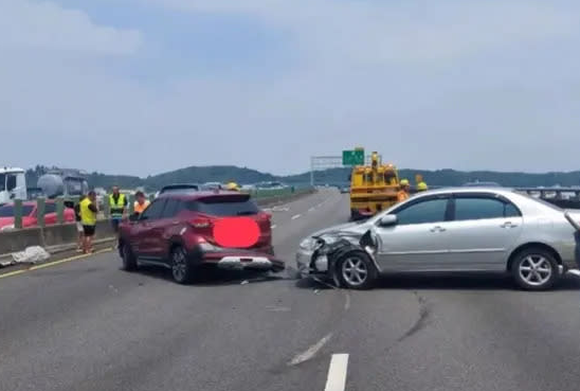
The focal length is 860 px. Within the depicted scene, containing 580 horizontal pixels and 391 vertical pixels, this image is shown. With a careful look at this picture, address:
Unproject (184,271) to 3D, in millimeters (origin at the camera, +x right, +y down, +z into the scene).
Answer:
(-1872, 1357, 15296)

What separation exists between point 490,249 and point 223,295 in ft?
14.1

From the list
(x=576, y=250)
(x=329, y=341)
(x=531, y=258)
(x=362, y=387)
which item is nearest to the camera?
(x=576, y=250)

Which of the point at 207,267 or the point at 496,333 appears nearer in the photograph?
the point at 496,333

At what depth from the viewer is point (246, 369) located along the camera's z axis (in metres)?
8.00

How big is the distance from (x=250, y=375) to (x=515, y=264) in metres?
6.66

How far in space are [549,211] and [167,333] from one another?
630cm

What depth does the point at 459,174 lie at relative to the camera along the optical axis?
2937 inches

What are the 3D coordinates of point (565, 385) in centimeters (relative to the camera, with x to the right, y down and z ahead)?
(230, 158, 703)

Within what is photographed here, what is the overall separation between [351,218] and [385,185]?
10.1 feet

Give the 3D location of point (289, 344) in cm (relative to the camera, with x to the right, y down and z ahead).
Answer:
(-1, 161, 920)

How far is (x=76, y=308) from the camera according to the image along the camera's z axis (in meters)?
12.5

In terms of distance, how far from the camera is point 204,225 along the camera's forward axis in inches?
595

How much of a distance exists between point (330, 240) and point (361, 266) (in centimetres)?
66

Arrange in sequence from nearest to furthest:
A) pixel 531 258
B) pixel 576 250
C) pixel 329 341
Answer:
pixel 576 250 → pixel 329 341 → pixel 531 258

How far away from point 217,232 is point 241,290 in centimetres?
134

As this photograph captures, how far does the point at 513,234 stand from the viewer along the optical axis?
13096 mm

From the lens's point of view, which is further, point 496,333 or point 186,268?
point 186,268

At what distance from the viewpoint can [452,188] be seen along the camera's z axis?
547 inches

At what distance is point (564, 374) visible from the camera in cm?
742

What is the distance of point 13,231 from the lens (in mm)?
22405

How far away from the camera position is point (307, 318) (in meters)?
11.0

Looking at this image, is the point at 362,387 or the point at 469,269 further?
the point at 469,269
